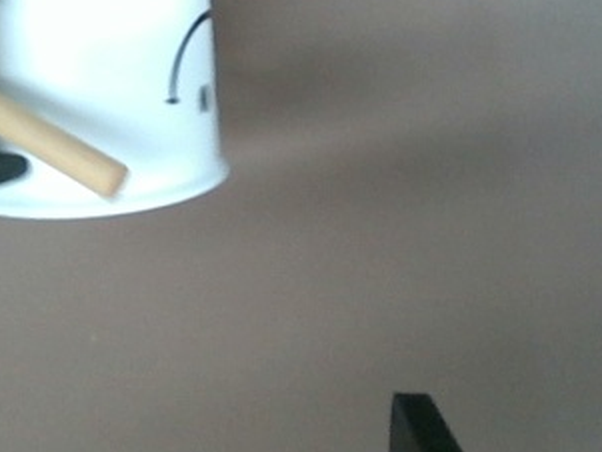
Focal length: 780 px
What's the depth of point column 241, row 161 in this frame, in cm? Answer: Point column 241, row 161 sits about 53.2 cm away.
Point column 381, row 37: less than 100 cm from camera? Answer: yes
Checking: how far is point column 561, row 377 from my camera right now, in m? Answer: About 0.598 m from the camera.
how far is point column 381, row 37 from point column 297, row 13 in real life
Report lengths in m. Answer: Roughly 0.060 m.
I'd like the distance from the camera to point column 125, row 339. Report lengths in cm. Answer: That's 54.4 cm.
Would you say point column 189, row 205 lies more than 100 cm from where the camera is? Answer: no
